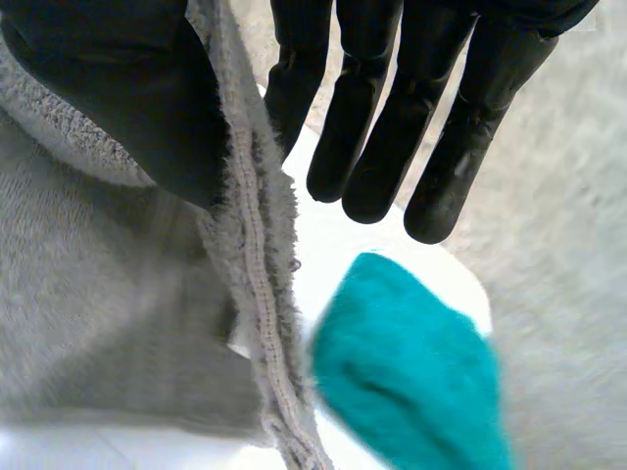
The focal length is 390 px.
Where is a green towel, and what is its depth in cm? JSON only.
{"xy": [406, 372], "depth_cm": 24.6}
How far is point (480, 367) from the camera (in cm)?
34.1
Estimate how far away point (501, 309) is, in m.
0.658
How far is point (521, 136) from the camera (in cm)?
55.2
